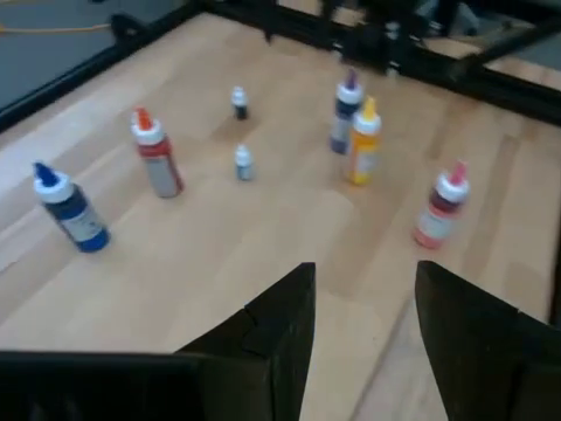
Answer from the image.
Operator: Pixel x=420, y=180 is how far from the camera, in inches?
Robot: 19.2 inches
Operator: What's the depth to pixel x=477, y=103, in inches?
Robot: 23.4 inches
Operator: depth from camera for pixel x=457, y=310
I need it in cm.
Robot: 7.5 centimetres
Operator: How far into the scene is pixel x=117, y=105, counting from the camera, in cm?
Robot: 58.9 centimetres
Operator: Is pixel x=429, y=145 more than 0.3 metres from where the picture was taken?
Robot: Yes
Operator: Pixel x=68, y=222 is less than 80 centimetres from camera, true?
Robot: Yes
